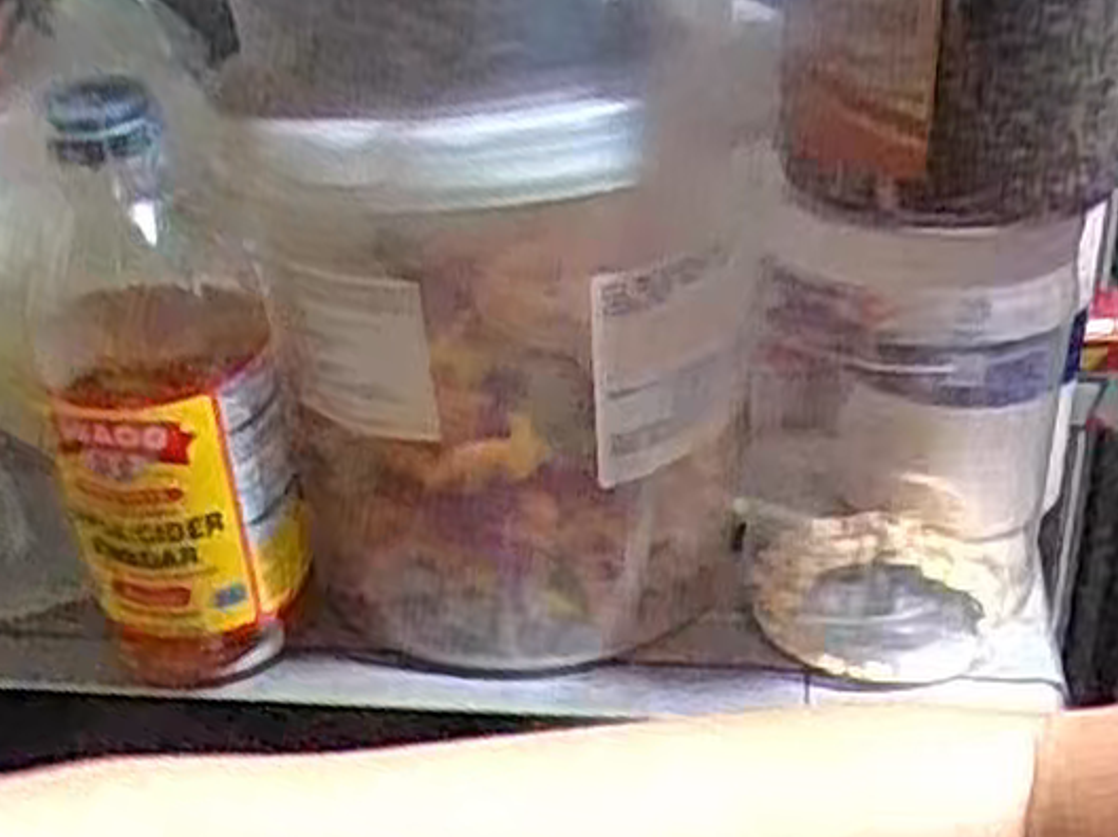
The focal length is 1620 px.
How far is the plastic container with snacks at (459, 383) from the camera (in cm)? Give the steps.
Edge pixels: (515, 99), (512, 674)
Physical size: about 17.9 cm
Size in the image = sqrt((515 - 512)^2 + (674 - 99)^2) = 575 px
Depth = focal length * physical size / size in the image = 1620 * 17.9 / 575 = 50.4 cm
